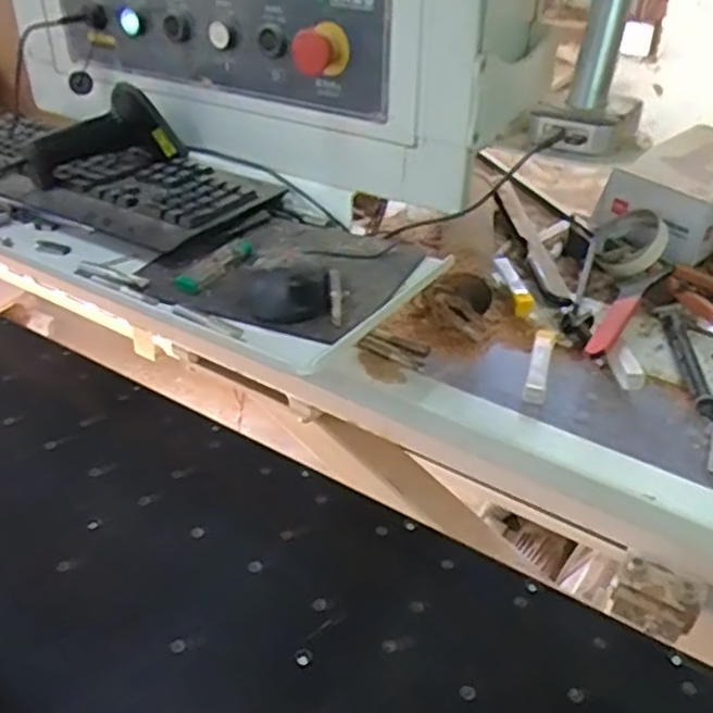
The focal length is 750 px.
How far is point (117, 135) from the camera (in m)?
0.750
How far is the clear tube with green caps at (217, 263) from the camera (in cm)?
65.6
